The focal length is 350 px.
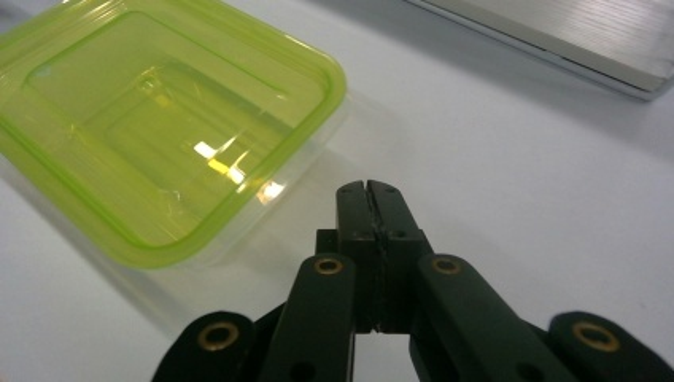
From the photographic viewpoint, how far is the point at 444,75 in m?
0.212

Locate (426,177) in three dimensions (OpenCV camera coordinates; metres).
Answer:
(0.046, -0.007, 0.178)

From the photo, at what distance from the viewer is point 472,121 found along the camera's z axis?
0.637ft

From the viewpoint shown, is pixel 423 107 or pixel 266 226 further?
pixel 423 107

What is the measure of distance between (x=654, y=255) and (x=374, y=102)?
0.505ft

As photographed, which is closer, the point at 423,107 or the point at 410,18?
the point at 423,107

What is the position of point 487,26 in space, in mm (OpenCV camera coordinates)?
(98, -107, 223)

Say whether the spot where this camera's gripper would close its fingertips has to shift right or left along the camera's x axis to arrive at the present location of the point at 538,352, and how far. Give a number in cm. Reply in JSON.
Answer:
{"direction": "right", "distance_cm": 1.9}

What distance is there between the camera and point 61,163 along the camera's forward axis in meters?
0.172

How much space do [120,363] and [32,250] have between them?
73mm

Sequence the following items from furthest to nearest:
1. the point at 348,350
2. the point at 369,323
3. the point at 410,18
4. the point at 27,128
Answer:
the point at 410,18 → the point at 27,128 → the point at 369,323 → the point at 348,350

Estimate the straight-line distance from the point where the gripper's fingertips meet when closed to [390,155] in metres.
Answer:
0.079

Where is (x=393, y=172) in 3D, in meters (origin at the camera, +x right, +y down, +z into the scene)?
(0.030, -0.009, 0.179)

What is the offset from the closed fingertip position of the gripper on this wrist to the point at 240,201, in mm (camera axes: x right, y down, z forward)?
(-53, -2, 47)

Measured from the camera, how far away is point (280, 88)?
20.2cm

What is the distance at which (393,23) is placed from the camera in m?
0.235

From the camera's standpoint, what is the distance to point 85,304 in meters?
0.151

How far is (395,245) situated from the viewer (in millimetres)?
76

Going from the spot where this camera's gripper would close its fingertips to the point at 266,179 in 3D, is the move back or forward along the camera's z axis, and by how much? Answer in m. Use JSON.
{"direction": "forward", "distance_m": 0.053}

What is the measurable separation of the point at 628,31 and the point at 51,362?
34.2 cm

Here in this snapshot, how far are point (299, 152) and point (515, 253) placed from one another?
0.117m

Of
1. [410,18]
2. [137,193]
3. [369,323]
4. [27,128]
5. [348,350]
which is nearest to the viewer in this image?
[348,350]

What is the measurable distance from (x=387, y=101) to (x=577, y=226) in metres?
0.117

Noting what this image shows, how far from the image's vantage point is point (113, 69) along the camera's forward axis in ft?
0.681

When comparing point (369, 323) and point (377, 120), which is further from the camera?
point (377, 120)

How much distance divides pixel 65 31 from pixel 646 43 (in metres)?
0.358

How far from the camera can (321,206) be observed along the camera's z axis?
171 mm
